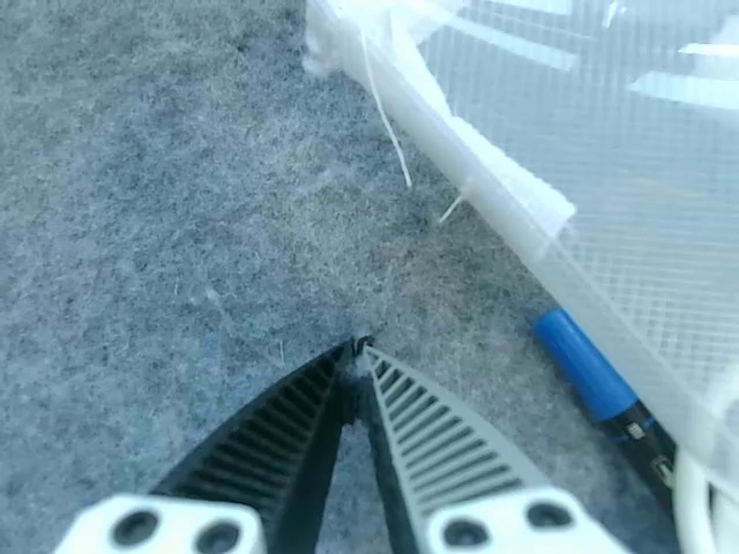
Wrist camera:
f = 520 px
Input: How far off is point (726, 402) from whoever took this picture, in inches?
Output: 4.8 in
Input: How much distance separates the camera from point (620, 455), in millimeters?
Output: 126 mm
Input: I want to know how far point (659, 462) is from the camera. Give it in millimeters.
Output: 121 mm
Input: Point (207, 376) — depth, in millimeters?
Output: 148 mm
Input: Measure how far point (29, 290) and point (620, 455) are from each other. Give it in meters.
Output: 0.175 m
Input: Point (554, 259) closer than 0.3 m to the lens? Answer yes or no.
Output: Yes
